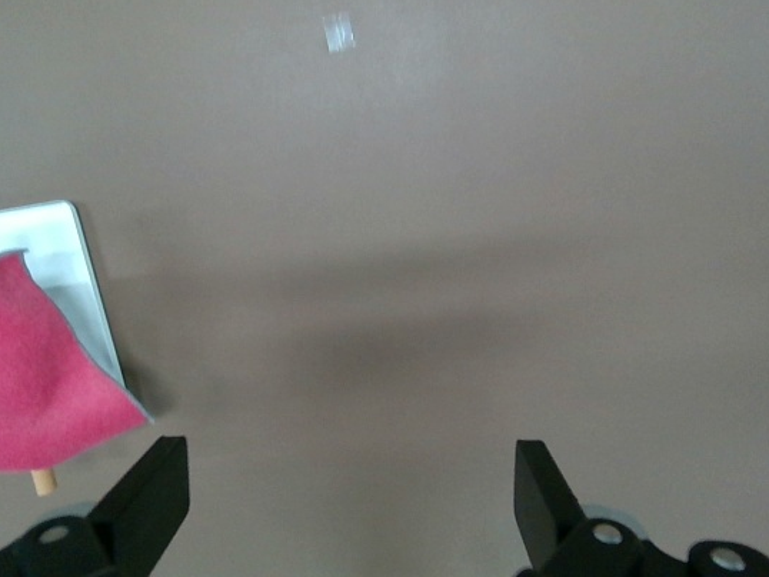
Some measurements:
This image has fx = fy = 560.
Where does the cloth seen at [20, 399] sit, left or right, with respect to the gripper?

left

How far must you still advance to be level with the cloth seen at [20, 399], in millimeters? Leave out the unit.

279

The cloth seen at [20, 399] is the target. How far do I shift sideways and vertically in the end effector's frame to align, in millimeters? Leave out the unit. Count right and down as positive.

[-293, 93]

